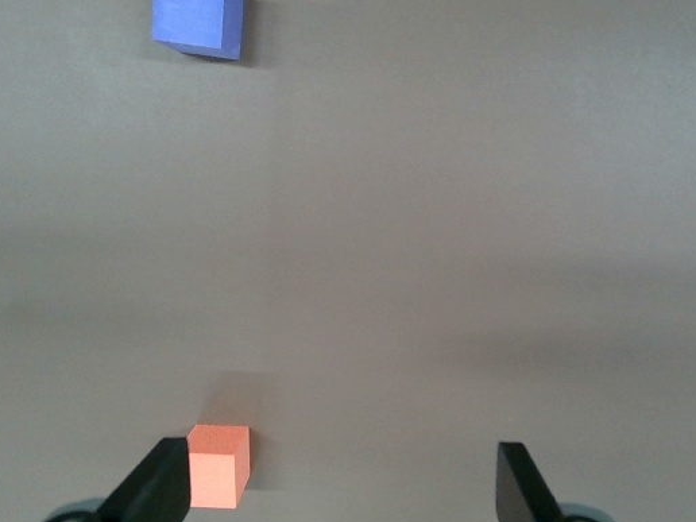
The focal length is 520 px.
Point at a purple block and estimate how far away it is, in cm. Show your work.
Location: (197, 11)
Endpoints: (153, 6), (242, 18)
Size in the image = √((242 − 153)² + (18 − 6)²) = 90 px
Actual size ≈ 7.6 cm
Depth = focal length × actual size / size in the image = 520 × 7.6 / 90 = 43.9 cm
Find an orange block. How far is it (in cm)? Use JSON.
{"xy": [219, 467], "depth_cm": 53.5}
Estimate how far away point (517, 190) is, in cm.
53.2
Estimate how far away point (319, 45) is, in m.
0.499
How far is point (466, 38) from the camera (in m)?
0.500
